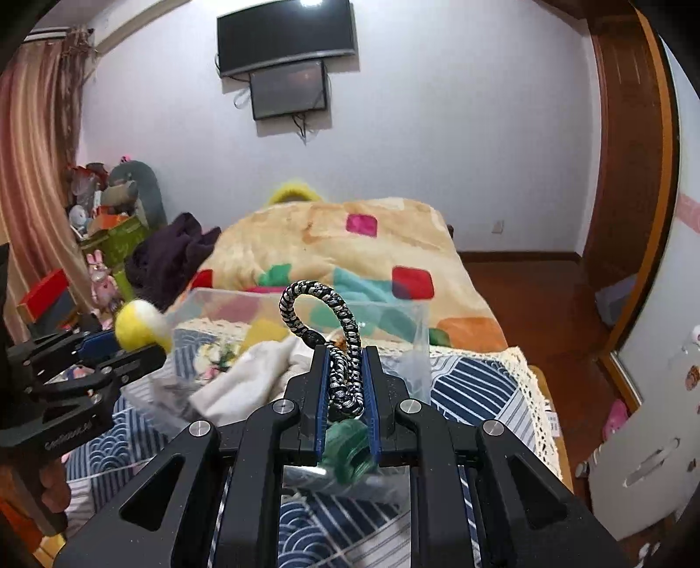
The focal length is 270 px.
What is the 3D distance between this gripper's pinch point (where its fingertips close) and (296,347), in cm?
6.2

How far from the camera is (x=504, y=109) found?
1.081 m

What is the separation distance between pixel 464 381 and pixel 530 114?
175.0 cm

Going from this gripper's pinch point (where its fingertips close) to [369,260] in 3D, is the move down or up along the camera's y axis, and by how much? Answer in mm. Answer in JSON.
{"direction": "up", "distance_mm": 102}

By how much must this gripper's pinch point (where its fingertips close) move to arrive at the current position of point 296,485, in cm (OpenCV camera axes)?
(-3.4, 10.5, 2.7)

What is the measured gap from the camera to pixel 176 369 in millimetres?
250

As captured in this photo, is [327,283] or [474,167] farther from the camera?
[474,167]

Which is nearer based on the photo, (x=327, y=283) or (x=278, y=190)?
(x=327, y=283)

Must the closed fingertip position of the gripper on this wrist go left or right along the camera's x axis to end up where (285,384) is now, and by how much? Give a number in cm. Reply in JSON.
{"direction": "left", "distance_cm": 3.7}

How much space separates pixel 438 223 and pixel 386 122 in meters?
0.832

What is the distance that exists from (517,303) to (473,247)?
1.644 feet

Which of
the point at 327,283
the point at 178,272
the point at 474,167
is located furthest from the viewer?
the point at 474,167

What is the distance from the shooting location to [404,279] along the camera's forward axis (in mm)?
532

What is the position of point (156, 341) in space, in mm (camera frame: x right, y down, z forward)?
(-124, 34, 147)

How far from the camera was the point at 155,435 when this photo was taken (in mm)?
190

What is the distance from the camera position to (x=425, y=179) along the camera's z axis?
1.374 metres

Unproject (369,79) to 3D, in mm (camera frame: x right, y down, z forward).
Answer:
(140, -1085, 1072)

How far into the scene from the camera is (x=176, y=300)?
625 millimetres

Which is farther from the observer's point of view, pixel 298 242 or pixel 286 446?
pixel 298 242

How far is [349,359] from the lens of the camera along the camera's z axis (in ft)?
0.392

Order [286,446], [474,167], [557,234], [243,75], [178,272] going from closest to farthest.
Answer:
[286,446], [178,272], [243,75], [474,167], [557,234]

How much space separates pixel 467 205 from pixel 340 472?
1647 mm

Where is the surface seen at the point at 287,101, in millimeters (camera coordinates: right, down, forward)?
(-274, -941, 1087)

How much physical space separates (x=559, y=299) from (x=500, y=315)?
52.9 centimetres

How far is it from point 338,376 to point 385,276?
443 mm

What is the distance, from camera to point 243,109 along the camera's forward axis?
1156 millimetres

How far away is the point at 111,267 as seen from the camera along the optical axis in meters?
1.127
